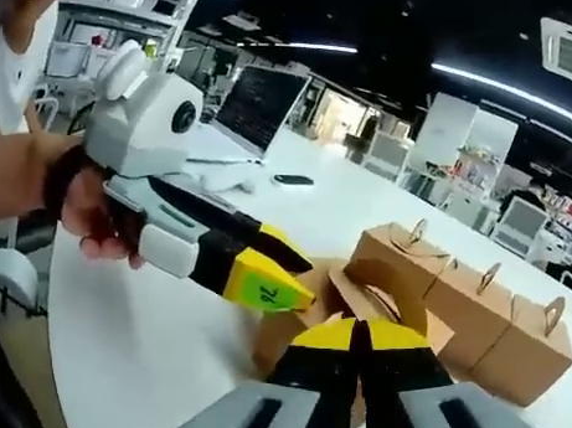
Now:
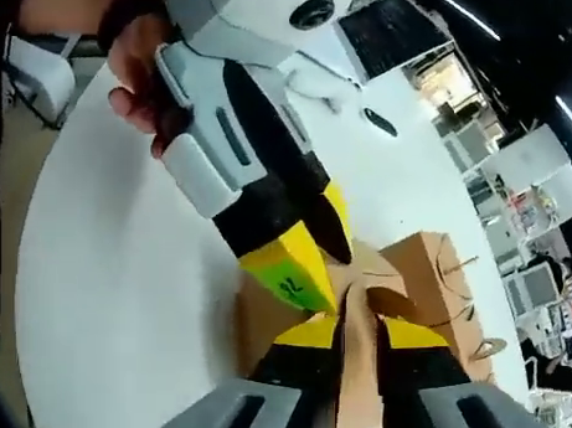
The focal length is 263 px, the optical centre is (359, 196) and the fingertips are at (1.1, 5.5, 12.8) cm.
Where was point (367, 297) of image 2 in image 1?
[349, 277]
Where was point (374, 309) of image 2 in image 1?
[360, 284]
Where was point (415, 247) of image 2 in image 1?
[368, 243]
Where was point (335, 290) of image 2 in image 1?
[308, 290]
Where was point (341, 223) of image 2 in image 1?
[288, 245]
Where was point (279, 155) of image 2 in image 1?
[214, 219]
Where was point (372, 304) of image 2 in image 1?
[357, 281]
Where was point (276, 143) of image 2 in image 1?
[208, 213]
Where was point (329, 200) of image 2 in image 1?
[268, 233]
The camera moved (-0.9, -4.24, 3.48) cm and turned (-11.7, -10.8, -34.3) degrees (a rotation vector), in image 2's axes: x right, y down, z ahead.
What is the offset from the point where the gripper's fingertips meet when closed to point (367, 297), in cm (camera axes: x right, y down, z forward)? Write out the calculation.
Same point in image 1: (349, 277)
Lens distortion: small
Without the rotation = (349, 277) rotated by (11.7, 10.8, 34.3) degrees = (369, 219)
Parallax in y = 219 − 297 = -78 px
Pixels from centre = 219 − 196 = 23 px
Depth = (focal length × move down − pixels from centre × move ahead) / parallax = (263 × (-4.24) − 23 × 3.48) / (-78) = (-1115.12 − 80.04) / (-78) = -1195.16 / (-78) = 15.3 cm
Right of the camera ≈ 0.5 cm
Down from the camera ≈ 6.3 cm
From the fingertips = (right, down, depth) − fingertips = (0.5, 6.3, 15.3) − (1.1, 5.5, 12.8) = (-0.6, 0.8, 2.5) cm
Between the fingers? no
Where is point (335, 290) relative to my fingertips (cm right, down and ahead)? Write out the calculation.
Same point in image 1: (308, 290)
Lens distortion: small
Without the rotation = (308, 290) rotated by (11.7, 10.8, 34.3) degrees = (331, 206)
Parallax in y = 206 − 290 = -84 px
Pixels from centre = 206 − 196 = 10 px
Depth = (focal length × move down − pixels from centre × move ahead) / parallax = (263 × (-4.24) − 10 × 3.48) / (-84) = (-1115.12 − 34.8) / (-84) = -1149.92 / (-84) = 13.7 cm
Right of the camera ≈ -1.3 cm
Down from the camera ≈ 5.2 cm
From the fingertips = (right, down, depth) − fingertips = (-1.3, 5.2, 13.7) − (1.1, 5.5, 12.8) = (-2.4, -0.3, 0.9) cm
Between the fingers? maybe
